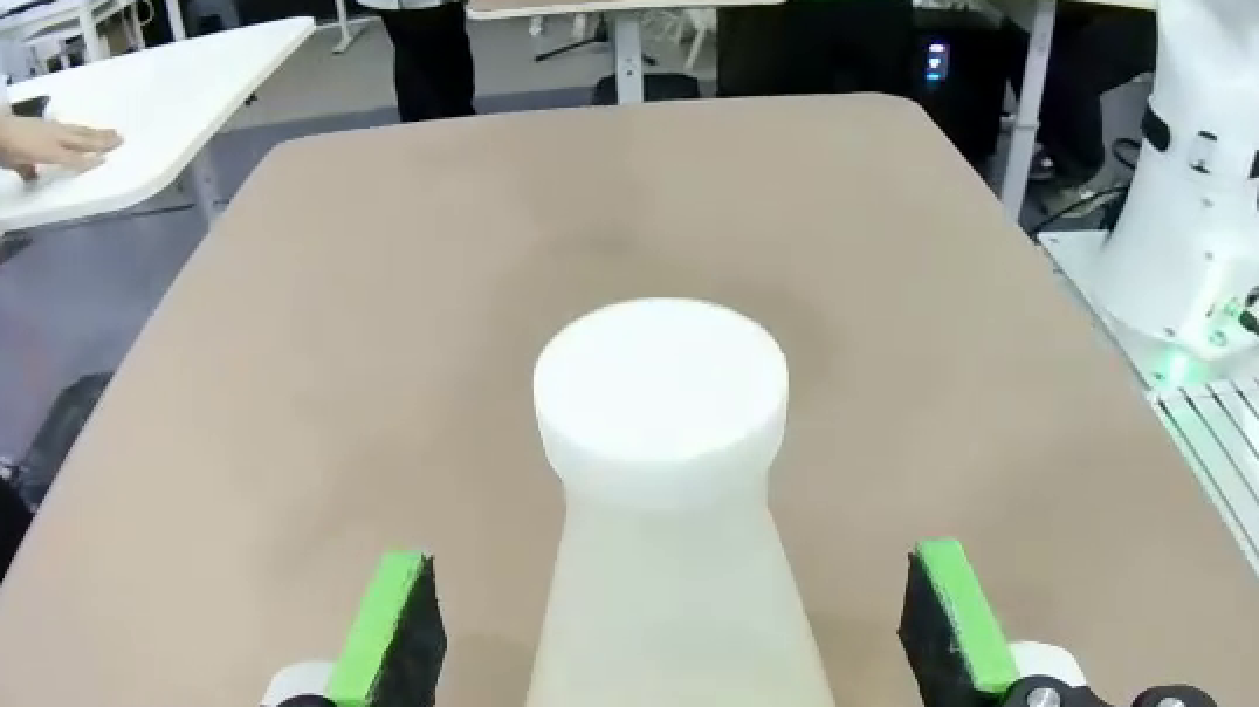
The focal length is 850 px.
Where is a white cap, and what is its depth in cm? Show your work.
Location: (661, 396)
Edges: (534, 402), (785, 402)
Span in pixels = 785 − 534 = 251 px
Real span ≈ 4.8 cm
Depth = focal length × real span ÷ span in pixels = 850 × 4.8 ÷ 251 = 16.3 cm
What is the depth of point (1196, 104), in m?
0.542
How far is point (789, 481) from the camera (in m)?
0.370
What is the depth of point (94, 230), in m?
2.561
